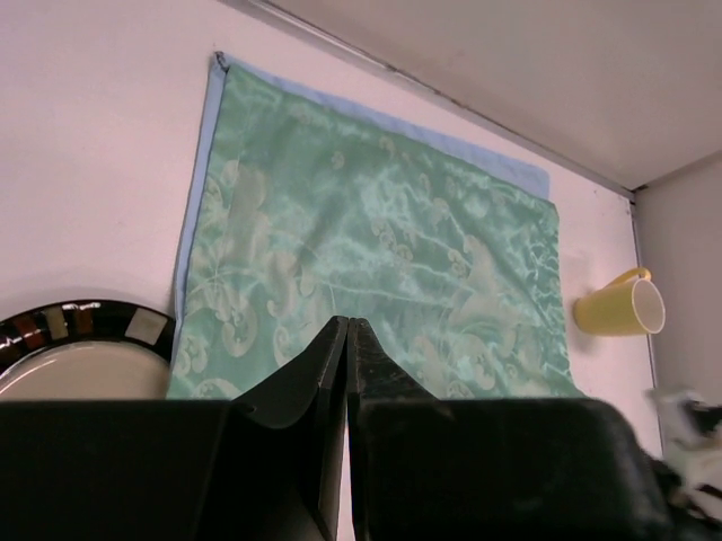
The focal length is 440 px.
How far is the plate at <79, 349> from me, looking through this camera?
[a] 35.1 centimeters
[b] 23.6 centimeters

a

Estimate the camera's range to the mat at <372, 259>.
[a] 52.1 centimeters
[b] 78.0 centimeters

a

Compute the depth of point <320, 264> in camera coordinates.
[a] 48.7 centimeters
[b] 94.6 centimeters

a

Is the distance from the camera to point <689, 44> greater than the distance to point <681, 169>?
[a] No
[b] Yes

a

does point <698, 283> sit further than 40 centimeters away from the lens
[a] No
[b] Yes

b

Is point <388, 21> or is point <579, 371> the farther one from the camera?
[a] point <579, 371>
[b] point <388, 21>

a

Let me know the depth of point <228, 168>.
[a] 68.4 centimeters
[b] 46.2 centimeters

b

Kindly provide the distance between the mat at <372, 259> and point <320, 264>.
[a] 12.5 centimeters
[b] 3.6 centimeters
[c] 23.2 centimeters
[d] 6.7 centimeters

d

